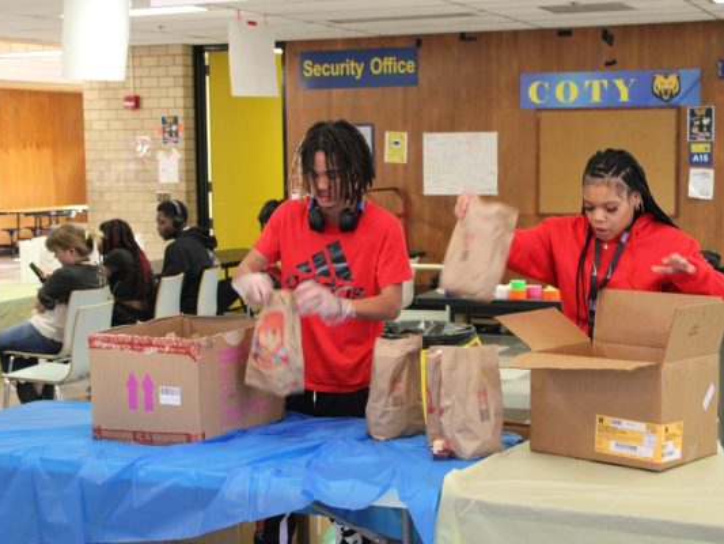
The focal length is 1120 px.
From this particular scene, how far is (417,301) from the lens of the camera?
7258mm

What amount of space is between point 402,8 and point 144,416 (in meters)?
5.25

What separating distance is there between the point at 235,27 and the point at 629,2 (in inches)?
104

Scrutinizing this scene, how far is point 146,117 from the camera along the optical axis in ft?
34.6

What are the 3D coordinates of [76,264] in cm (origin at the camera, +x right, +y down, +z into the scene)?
(-165, -4, 647)

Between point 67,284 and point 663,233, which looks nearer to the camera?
point 663,233

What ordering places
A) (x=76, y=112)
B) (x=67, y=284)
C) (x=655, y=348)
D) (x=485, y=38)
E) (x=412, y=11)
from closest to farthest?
(x=655, y=348) < (x=67, y=284) < (x=412, y=11) < (x=485, y=38) < (x=76, y=112)

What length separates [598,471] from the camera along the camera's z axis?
2666 mm

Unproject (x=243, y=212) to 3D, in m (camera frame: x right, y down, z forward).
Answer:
(-1.17, -0.59, 11.10)

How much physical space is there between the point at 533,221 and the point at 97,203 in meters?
4.33

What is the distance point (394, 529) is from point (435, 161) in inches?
274

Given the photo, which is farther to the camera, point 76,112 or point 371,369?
point 76,112

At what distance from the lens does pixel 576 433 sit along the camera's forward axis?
275 cm

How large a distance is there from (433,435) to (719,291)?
0.81 metres

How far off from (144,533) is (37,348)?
3.74 m

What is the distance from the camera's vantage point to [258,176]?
36.8ft

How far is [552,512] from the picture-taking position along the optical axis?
2490 mm

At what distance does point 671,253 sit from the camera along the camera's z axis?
2849 millimetres

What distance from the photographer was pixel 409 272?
127 inches

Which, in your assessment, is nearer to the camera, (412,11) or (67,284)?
(67,284)

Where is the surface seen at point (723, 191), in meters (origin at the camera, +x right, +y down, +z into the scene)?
(2.82, -0.63, 8.71)

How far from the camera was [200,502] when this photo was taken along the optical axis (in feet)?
9.40

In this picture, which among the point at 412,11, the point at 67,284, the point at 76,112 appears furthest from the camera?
the point at 76,112
